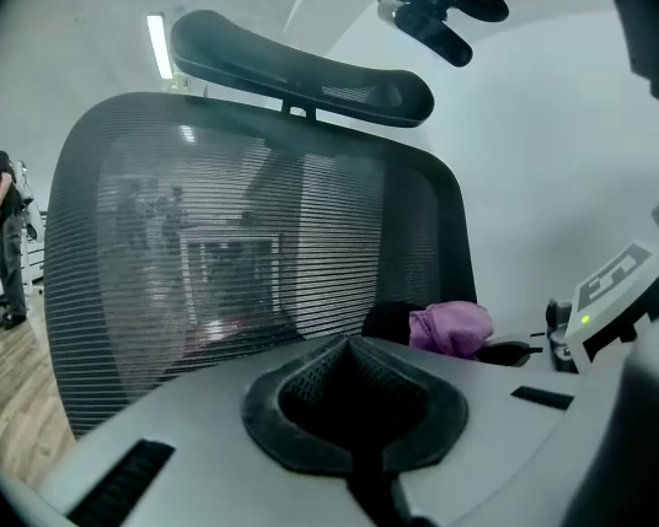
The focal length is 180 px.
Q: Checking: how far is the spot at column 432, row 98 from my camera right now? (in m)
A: That's 0.196 m.
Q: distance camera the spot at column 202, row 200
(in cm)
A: Close to 12.4 cm.
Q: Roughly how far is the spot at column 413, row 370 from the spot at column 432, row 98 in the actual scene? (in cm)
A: Straight line: 34.6 cm.
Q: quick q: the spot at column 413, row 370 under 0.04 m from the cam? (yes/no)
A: No.
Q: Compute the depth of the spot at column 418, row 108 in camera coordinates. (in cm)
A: Roughly 20.0 cm from the viewpoint.
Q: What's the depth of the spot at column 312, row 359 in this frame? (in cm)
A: Approximately 8.4 cm.
